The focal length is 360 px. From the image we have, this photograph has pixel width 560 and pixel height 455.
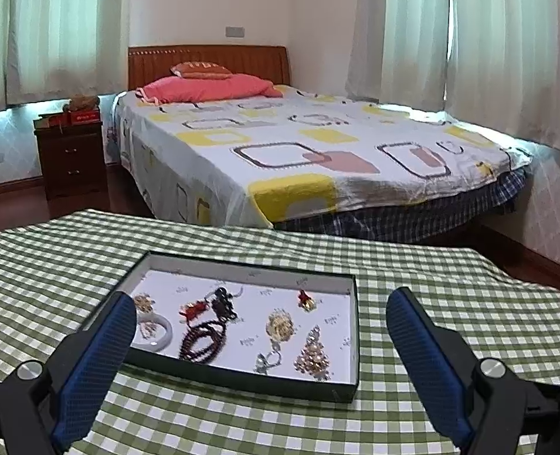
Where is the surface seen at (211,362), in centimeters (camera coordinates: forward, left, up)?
(40.1, 7.9, -16.2)

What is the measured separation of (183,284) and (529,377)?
1.711ft

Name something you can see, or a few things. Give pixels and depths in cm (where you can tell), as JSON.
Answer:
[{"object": "white bangle", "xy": [169, 335]}, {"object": "shallow dark-rimmed white-lined tray", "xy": [345, 390], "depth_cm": 34.2}]

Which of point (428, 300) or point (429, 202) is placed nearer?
point (428, 300)

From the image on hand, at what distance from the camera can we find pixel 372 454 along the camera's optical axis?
0.968 feet

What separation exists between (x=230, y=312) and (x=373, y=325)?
7.76 inches

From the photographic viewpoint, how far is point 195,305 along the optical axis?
48.4 cm

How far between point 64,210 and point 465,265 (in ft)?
6.891

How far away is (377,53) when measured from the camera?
1.985 meters

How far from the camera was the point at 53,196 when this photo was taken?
80.20 inches

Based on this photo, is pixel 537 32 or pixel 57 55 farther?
pixel 57 55

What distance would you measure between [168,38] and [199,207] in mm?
2084

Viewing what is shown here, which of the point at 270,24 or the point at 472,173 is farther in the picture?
the point at 270,24

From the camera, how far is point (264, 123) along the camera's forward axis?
1.421 meters

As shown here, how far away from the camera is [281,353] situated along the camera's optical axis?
0.421 meters

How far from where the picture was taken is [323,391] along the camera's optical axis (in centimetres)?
34.8

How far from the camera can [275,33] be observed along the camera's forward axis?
2816 millimetres

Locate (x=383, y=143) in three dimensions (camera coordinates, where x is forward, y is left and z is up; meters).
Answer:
(1.212, -0.370, 0.290)
